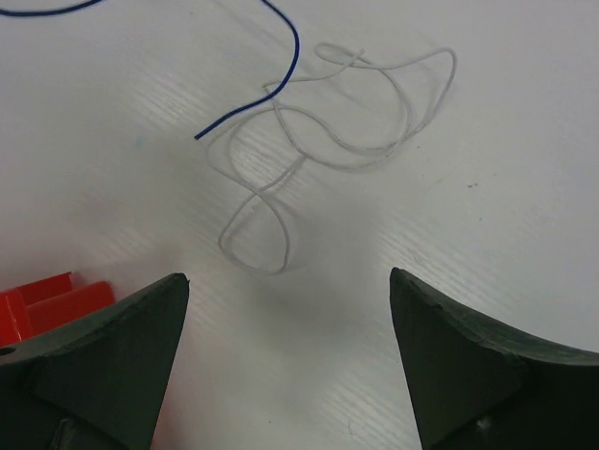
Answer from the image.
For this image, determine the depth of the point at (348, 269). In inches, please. The depth is 8.5 in.
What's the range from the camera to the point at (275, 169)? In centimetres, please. It's about 21.7 cm away.
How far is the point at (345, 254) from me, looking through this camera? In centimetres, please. About 21.6 cm.
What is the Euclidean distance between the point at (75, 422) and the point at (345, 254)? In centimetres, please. Close to 16.0 cm.
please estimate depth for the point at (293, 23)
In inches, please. 8.4 in, roughly.
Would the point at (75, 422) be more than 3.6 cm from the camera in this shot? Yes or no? yes
